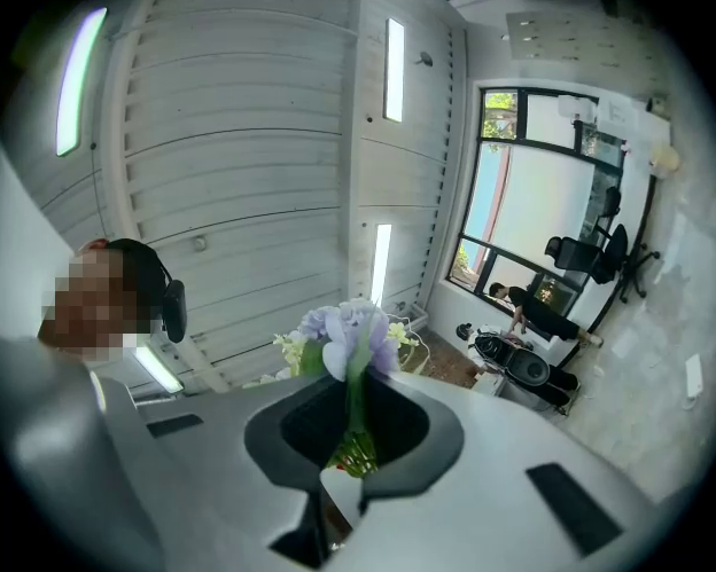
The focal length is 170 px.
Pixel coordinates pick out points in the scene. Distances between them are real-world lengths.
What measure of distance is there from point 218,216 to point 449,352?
391.3 cm

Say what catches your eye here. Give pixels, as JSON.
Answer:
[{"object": "stems", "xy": [360, 438]}, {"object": "blossoms", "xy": [349, 332]}]

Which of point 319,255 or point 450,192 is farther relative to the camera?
point 450,192

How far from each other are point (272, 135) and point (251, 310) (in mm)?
1665

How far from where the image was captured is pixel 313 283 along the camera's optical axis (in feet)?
6.536

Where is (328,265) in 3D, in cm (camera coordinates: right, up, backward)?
(-34.1, 24.1, -199.0)

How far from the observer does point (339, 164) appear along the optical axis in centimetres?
147.5

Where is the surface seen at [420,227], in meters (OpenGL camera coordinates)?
(0.993, 0.932, -2.579)

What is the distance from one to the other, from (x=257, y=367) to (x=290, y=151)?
2550 mm

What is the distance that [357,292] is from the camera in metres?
2.467

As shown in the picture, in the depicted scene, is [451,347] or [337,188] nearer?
[337,188]

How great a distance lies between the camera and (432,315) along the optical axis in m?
3.465

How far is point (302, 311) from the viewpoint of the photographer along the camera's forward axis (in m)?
2.086

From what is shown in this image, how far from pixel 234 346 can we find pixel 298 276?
3.797 ft

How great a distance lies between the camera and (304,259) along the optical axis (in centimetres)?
178.4

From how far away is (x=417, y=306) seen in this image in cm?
355.7

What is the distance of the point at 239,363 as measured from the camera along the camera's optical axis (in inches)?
73.78

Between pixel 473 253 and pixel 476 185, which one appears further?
pixel 473 253
